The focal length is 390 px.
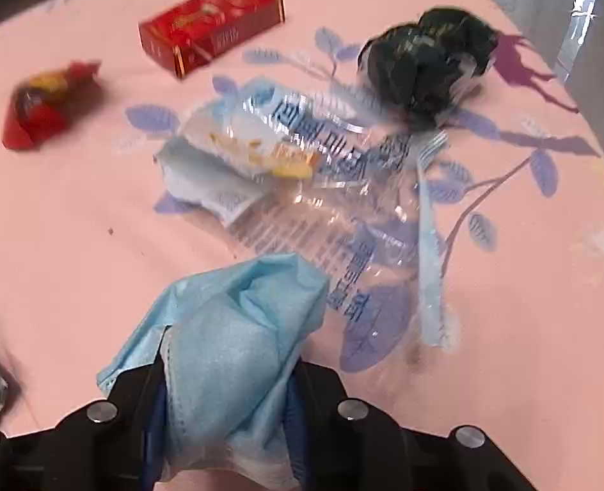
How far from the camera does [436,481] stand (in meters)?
0.074

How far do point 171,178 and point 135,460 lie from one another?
142mm

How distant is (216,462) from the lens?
0.329 ft

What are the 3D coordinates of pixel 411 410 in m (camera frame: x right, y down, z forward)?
(0.047, 0.066, 0.147)

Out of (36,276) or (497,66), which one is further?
(497,66)

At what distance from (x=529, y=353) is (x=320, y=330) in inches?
3.83

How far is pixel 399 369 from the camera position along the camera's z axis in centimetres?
15.4

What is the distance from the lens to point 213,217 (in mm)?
189

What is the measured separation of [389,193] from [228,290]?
0.355 feet

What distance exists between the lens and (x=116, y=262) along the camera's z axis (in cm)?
18.1

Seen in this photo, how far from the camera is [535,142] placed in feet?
0.651

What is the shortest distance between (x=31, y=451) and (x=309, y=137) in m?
0.167

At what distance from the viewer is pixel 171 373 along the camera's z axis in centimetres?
9.3

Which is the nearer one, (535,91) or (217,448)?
(217,448)

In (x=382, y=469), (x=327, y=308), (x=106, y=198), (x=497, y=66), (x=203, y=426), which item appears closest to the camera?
(x=382, y=469)

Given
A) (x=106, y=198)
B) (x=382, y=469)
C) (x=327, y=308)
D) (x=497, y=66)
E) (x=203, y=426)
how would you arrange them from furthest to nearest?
(x=497, y=66) > (x=106, y=198) > (x=327, y=308) > (x=203, y=426) > (x=382, y=469)

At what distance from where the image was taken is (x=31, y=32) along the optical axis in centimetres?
30.3

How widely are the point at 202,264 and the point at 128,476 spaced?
0.123m

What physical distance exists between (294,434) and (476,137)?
0.604 feet

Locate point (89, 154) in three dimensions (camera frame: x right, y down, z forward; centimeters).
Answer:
(-12.9, -5.7, 21.4)

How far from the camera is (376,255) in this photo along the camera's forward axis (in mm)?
176

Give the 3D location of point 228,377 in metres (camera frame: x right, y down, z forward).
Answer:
(-0.017, 0.033, 0.092)

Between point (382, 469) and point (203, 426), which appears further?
point (203, 426)
